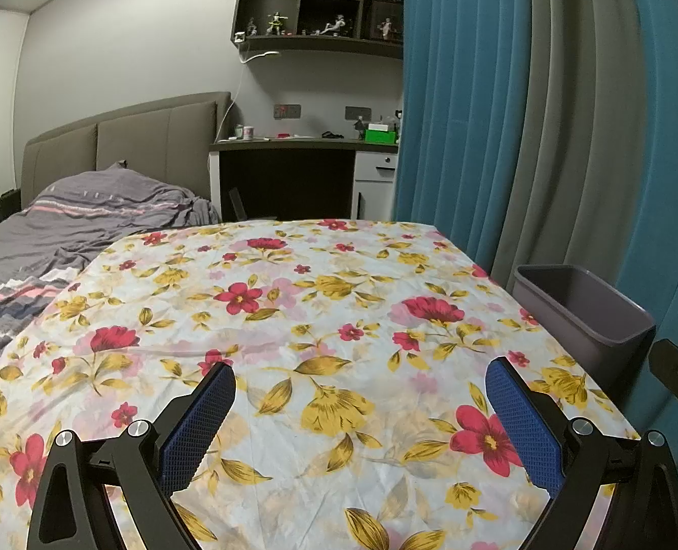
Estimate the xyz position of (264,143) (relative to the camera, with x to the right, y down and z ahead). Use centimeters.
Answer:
(-35.4, -61.1, 132.1)

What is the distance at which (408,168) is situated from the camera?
1280 mm

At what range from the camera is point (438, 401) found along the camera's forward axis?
263 mm

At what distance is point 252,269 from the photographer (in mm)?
487

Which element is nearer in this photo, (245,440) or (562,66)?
(245,440)

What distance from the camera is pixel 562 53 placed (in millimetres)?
370

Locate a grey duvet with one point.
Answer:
[60, 240]

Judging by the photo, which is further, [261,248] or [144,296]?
[261,248]

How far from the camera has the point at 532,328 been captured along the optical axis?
36.8 cm

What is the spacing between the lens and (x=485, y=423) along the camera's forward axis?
0.768ft

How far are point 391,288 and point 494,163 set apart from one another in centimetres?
47.5

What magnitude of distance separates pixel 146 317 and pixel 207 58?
6.212 feet

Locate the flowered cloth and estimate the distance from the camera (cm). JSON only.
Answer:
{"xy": [313, 342], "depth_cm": 33.7}

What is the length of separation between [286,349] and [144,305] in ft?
0.753

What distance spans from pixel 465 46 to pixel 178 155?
1.493m

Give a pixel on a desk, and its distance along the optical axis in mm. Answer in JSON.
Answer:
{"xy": [302, 168], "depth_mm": 1567}

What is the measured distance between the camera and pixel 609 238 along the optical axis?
423 millimetres

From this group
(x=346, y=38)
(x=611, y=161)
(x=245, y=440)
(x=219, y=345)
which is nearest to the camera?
(x=245, y=440)

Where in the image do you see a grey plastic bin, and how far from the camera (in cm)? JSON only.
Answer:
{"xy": [585, 310], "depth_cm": 47.3}

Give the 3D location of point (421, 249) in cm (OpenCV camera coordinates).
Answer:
(16.4, -5.1, 59.9)

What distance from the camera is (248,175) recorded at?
1634 millimetres
